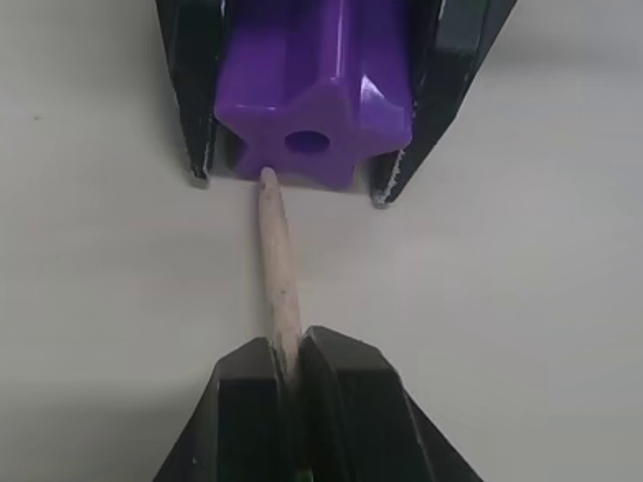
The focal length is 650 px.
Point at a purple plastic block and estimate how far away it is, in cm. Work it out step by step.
Location: (315, 91)
Opposite edges: (225, 61), (408, 61)
Size in pixels = 408 - 225 = 183 px
Physical size ≈ 2.7 cm
Distance from the camera = focal length · physical size / size in pixels = 650 · 2.7 / 183 = 9.6 cm
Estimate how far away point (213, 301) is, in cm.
10.6
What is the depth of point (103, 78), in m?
0.12
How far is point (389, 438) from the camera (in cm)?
6.7
